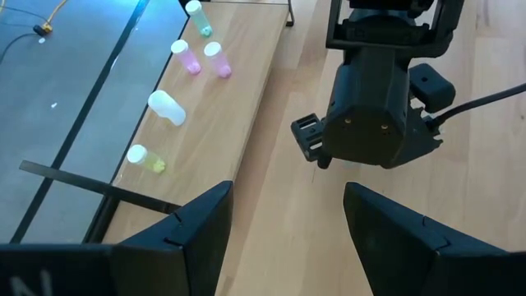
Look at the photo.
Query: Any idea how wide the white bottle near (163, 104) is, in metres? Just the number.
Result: 0.034
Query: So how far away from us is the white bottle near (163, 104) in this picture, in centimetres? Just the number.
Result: 39.4
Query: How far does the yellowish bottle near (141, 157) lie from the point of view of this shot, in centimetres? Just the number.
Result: 36.6
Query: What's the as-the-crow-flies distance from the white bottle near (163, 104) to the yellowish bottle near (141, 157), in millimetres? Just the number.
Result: 86
